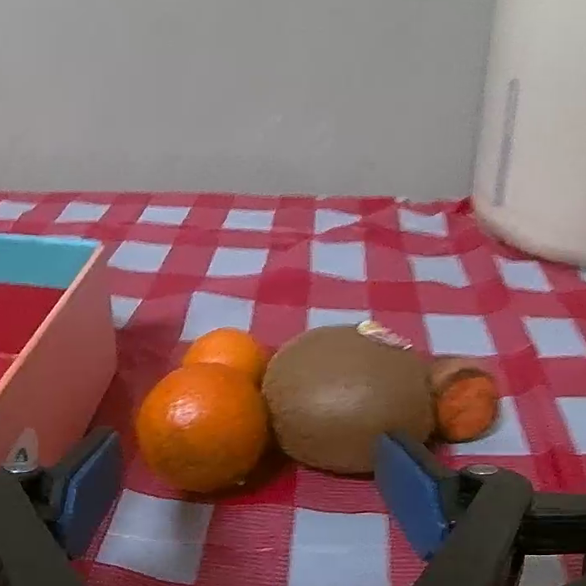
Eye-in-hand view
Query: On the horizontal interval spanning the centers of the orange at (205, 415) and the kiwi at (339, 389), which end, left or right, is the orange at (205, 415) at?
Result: left
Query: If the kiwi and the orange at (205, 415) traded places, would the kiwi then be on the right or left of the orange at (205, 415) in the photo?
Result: left
